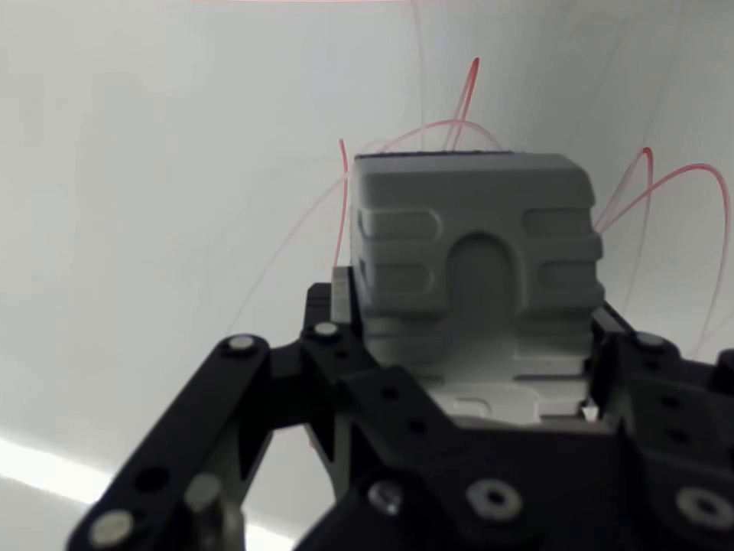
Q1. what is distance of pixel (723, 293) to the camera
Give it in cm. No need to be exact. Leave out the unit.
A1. 30

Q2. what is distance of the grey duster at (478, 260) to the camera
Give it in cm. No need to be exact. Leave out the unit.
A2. 14

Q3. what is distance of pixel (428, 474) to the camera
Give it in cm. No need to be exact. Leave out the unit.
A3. 8

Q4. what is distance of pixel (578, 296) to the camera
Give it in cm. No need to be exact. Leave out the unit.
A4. 14

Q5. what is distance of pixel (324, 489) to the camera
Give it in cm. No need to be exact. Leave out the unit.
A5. 35

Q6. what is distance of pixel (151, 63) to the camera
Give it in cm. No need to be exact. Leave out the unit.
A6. 28

